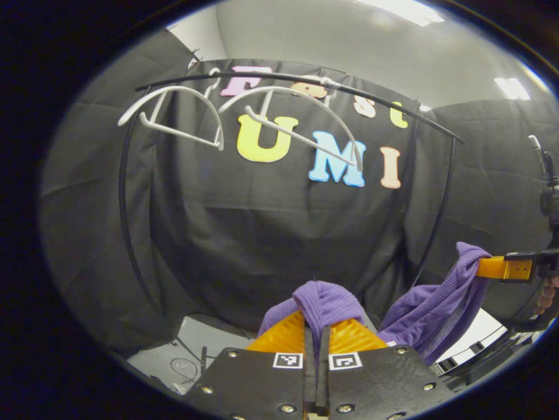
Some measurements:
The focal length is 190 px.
More than 81 inches between the camera and the spot at pixel (264,212)? Write 1 for yes and 0 for no. Answer: 0
From the camera's point of view, which is nearer: the rail at (282,76) or the spot at pixel (276,345)? Answer: The spot at pixel (276,345).
please estimate depth for the spot at pixel (396,221)
No need to be exact. Answer: ~42 inches.
